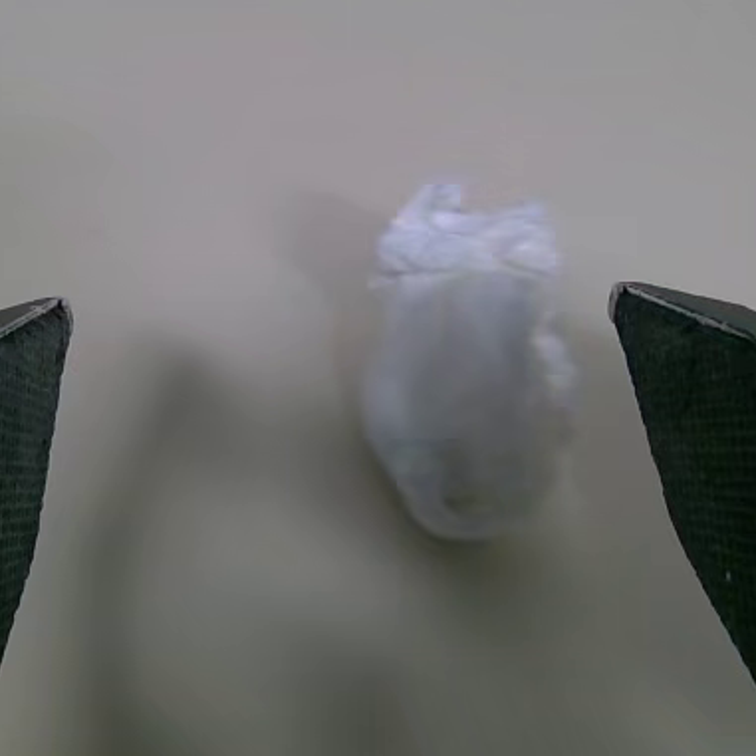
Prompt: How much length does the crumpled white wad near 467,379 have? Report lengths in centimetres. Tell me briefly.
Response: around 5 cm

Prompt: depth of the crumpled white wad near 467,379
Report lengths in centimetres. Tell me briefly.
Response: Looks like 11 cm.

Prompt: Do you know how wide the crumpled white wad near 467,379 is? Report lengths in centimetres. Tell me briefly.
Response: Somewhere near 3 cm.

